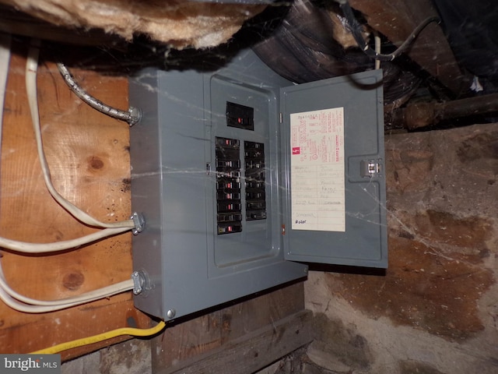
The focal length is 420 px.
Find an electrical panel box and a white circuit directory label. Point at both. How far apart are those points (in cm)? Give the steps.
Electrical panel box: at (251, 181), depth ≈ 65.4 cm
White circuit directory label: at (318, 170), depth ≈ 67.0 cm
Gap across the image ≈ 10.7 cm
Depth gap = 67.0 − 65.4 = 1.6 cm
Total distance = √(gap across the image² + depth gap²) = √(10.7² + 1.6²) = 10.8 cm
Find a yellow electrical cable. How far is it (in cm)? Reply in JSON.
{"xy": [103, 338], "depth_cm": 58.4}
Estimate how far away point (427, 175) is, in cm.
73.4
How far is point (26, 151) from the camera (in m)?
0.526
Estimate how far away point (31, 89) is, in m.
0.515
